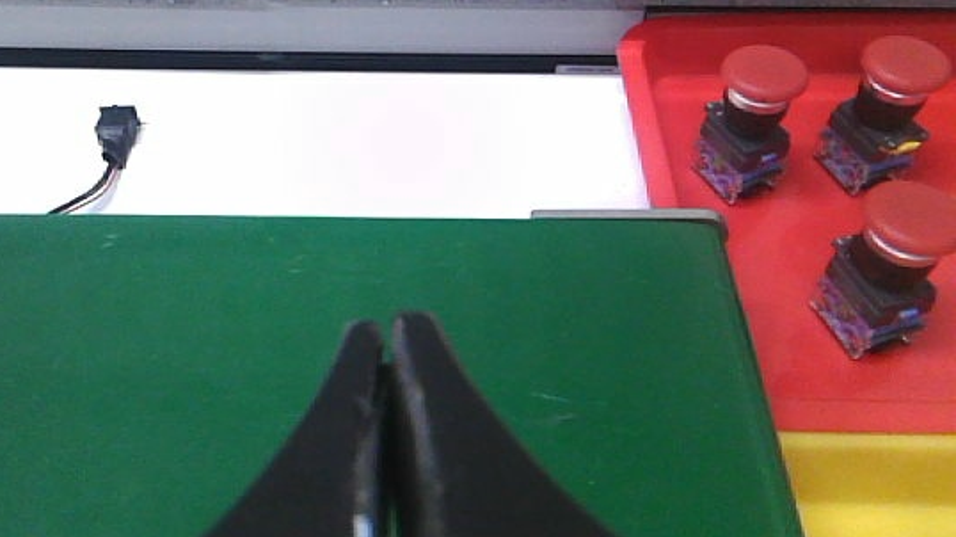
1. Quick one: lateral offset from the jaws to the red cap at (910, 217) (cm)?
right 20.0
2. Which is the closer one to the gripper tips, the red button at (764, 72) or the connector at (116, 128)?
red button
3. Where does the red tray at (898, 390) sit laterally compared with the fingertips (cm)?
right 21.3
4. How far should I advance the hand so its fingertips are level with the red cap at (910, 217) (cm)?
21.4
5. How far past the fingertips, in the pointing direction, is the red tray (cm)?
21.7
